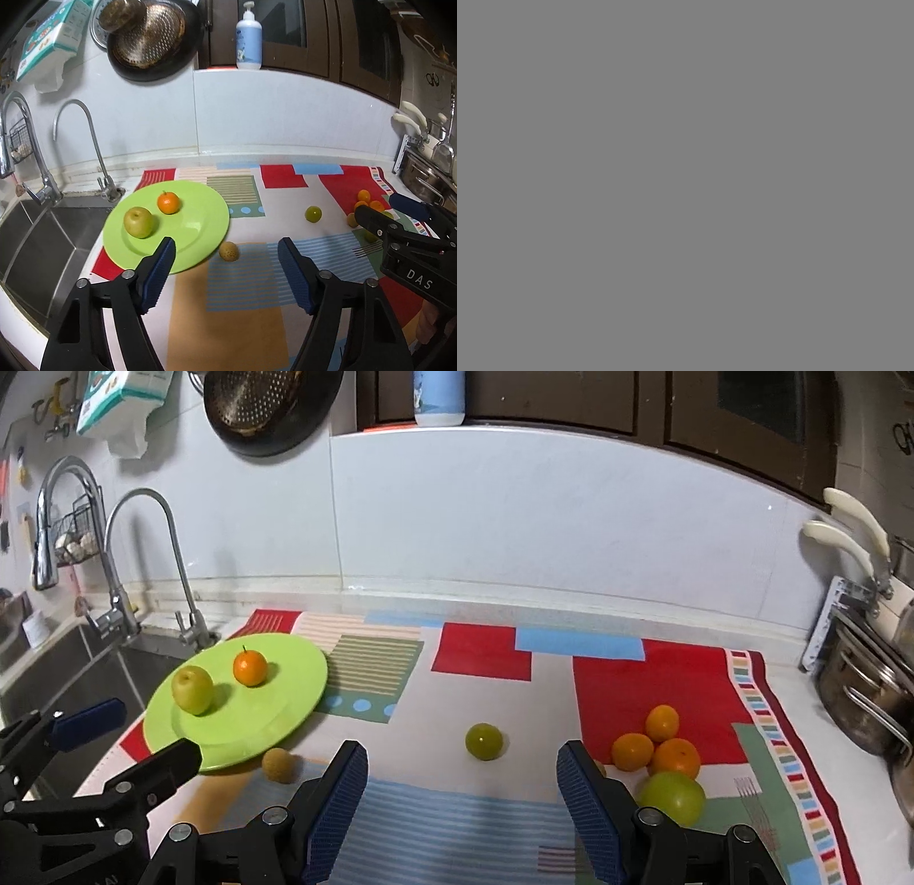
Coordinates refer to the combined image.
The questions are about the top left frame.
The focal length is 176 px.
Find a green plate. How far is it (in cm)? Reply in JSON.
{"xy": [200, 225], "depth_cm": 27.8}
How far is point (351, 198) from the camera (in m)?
0.334
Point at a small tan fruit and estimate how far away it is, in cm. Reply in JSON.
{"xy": [229, 251], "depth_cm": 22.1}
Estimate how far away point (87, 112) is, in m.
0.245
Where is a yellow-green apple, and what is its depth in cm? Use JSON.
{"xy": [138, 218], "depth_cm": 23.3}
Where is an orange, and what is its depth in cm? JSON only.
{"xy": [169, 203], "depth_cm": 28.7}
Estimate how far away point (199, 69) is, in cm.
33.6
